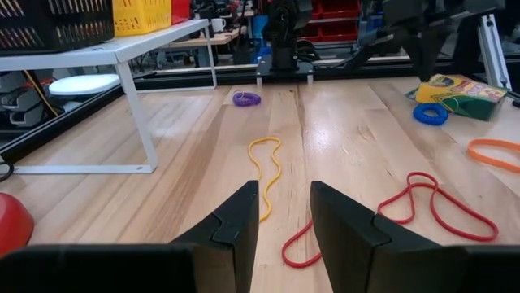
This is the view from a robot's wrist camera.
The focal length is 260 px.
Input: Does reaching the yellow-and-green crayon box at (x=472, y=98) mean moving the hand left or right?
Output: Right
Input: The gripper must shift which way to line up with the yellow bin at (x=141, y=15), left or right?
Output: Left
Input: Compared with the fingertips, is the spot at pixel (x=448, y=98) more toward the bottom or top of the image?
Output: Top
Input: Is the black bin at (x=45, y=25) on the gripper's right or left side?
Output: Left
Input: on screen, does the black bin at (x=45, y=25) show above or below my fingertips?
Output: Above
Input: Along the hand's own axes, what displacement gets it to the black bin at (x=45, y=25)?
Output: 19.9 cm left; 7.9 cm up; 15.3 cm forward
